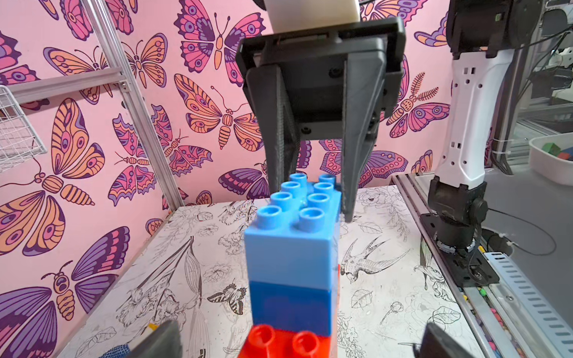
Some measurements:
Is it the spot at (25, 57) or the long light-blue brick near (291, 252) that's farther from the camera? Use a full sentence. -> Comparing the long light-blue brick near (291, 252) and the spot at (25, 57), the more distant object is the spot at (25, 57).
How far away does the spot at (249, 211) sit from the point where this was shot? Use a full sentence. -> Measured from the camera, the spot at (249, 211) is 0.780 meters away.
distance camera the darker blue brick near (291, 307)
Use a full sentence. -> The camera's distance to the darker blue brick near (291, 307) comes out to 0.089 meters.
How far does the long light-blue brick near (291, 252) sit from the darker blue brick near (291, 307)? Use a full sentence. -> The real-world distance between the darker blue brick near (291, 307) and the long light-blue brick near (291, 252) is approximately 0.020 meters.
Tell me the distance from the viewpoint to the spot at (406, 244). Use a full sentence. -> In camera coordinates, the spot at (406, 244) has a depth of 0.536 meters.
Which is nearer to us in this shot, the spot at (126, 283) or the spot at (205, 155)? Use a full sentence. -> The nearer to the camera, of the spot at (126, 283) and the spot at (205, 155), is the spot at (126, 283).
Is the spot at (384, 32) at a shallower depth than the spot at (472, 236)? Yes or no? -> Yes
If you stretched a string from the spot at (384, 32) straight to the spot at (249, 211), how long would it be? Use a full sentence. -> distance from the spot at (384, 32) to the spot at (249, 211) is roughly 0.679 meters
